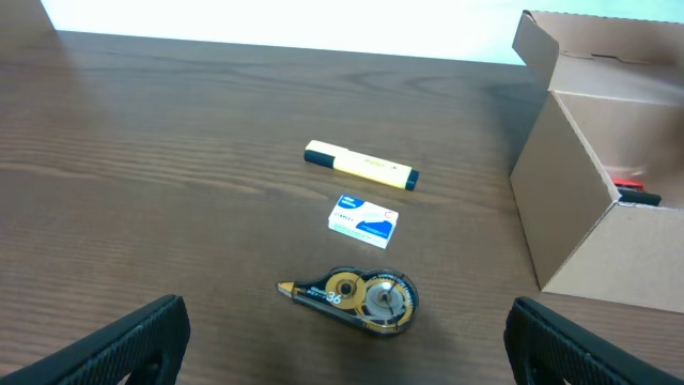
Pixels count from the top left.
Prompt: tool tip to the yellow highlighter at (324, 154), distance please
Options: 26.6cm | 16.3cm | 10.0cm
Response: 26.6cm

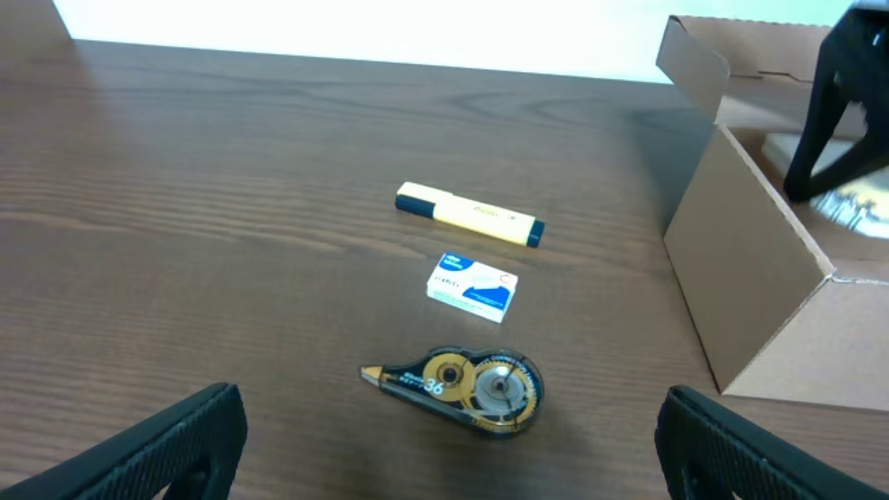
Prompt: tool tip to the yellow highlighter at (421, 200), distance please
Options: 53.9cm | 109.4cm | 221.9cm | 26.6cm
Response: 26.6cm

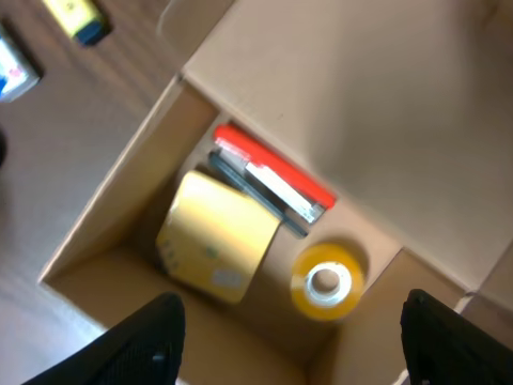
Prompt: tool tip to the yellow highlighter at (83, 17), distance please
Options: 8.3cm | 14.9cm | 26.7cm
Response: 26.7cm

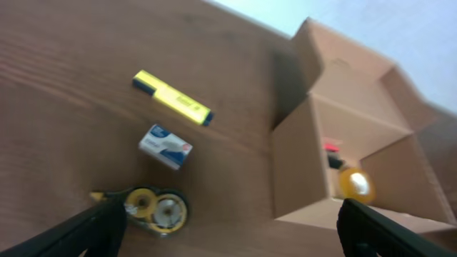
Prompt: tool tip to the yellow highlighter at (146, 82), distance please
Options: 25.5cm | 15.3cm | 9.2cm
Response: 25.5cm

